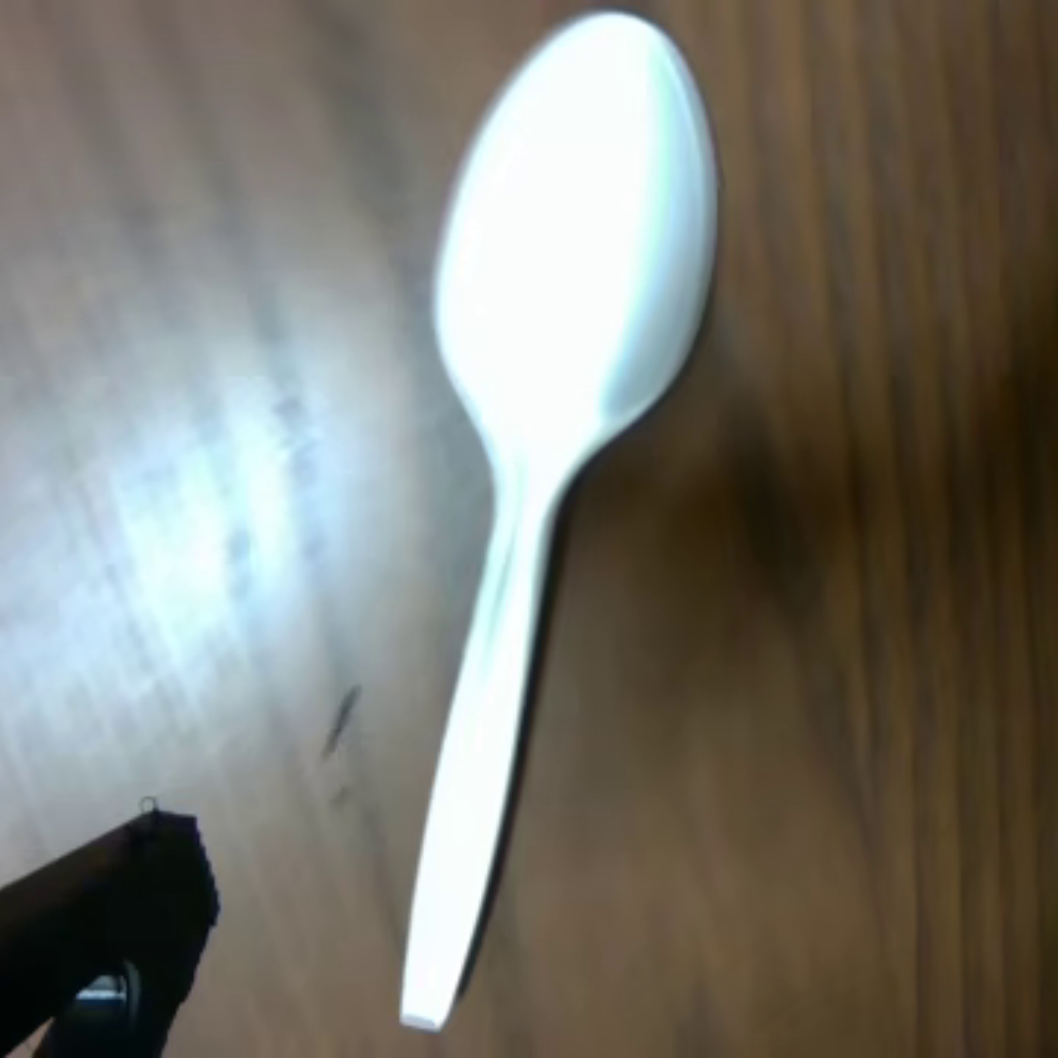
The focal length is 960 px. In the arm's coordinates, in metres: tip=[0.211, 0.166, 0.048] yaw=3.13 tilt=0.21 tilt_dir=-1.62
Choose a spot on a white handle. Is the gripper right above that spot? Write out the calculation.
White handle: pixel (495, 662)
Where the gripper would land: (621, 645)
Gap right in the image ≈ -0.021 m
Gap up in the image ≈ -0.003 m
Image right, in the arm's axes = (cos(yaw), sin(yaw)) = (cos(3.13), sin(3.13)) = (-1.000, 0.012)
Image up, in the arm's axes = (-sin(yaw), cos(yaw)) = (-0.012, -1.000)
Move = gap right × image right + gap up × image up = -0.021 × (-1.000, 0.012) + (-0.003) × (-0.012, -1.000) = (0.021, 0.003) m
Goal = tip + move = (0.211, 0.166) + (0.021, 0.003) = (0.232, 0.169) m
Length of the move = √(0.021² + 0.003²) = 0.021 m
Lined up (within 0.02 m)? 0.021 ≥ 0.02, so no
